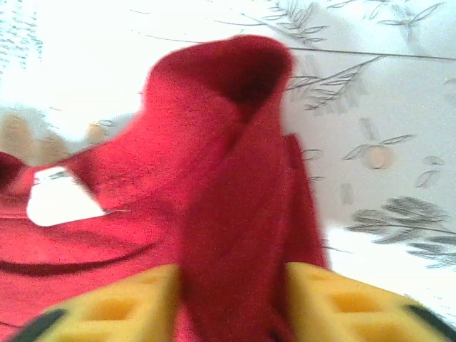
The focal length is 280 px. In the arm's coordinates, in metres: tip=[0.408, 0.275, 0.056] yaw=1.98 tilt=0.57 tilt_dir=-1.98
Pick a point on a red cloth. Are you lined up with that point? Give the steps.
Red cloth: at (204, 178)
Where the gripper would land: (241, 268)
Offset right in the picture ≈ -0.022 m
Offset up in the picture ≈ 0.031 m
Picture right, in the arm's axes = (cos(yaw), sin(yaw)) = (cos(1.98), sin(1.98)) = (-0.398, 0.917)
Picture up, in the arm's axes = (-sin(yaw), cos(yaw)) = (-0.917, -0.398)
Move = offset right × picture right + offset up × picture up = -0.022 × (-0.398, 0.917) + 0.031 × (-0.917, -0.398) = (-0.020, -0.033) m
Target = tip + move = (0.408, 0.275) + (-0.020, -0.033) = (0.388, 0.242) m
Distance to move = √((-0.020)² + (-0.033)²) = 0.039 m
Lined up (within 0.02 m)? 0.039 ≥ 0.02, so no
